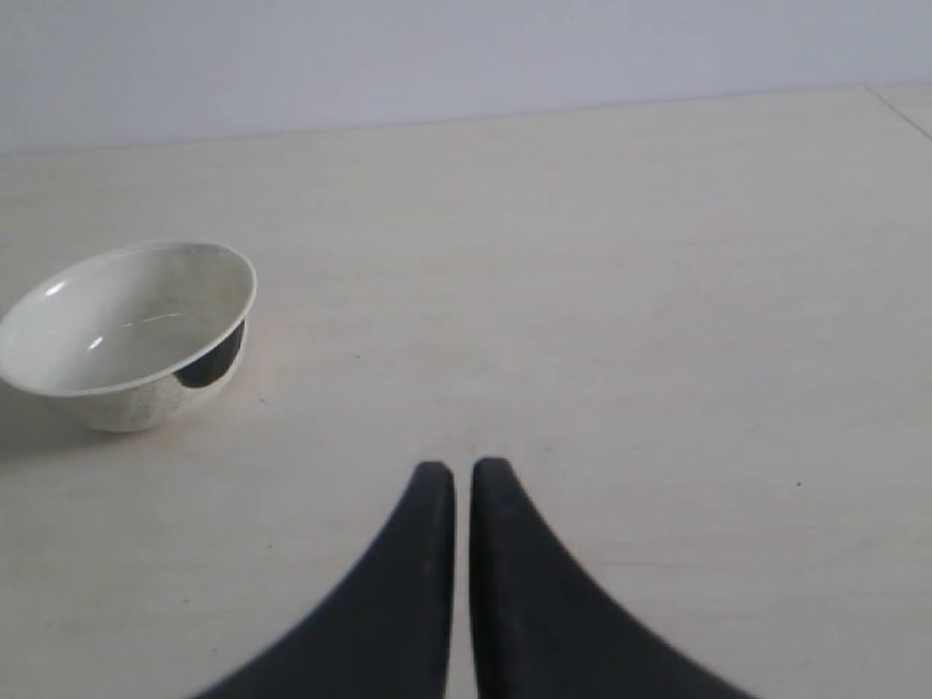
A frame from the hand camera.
Question: Along the tool's pointing axis, how far past the tip is the white bowl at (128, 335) in millimeters? Leave out the unit.
Answer: 283

Question: Left/right offset of the white bowl with respect to the end effector in millimeters? Leave out the unit. Use signs: + is right.
Answer: -187

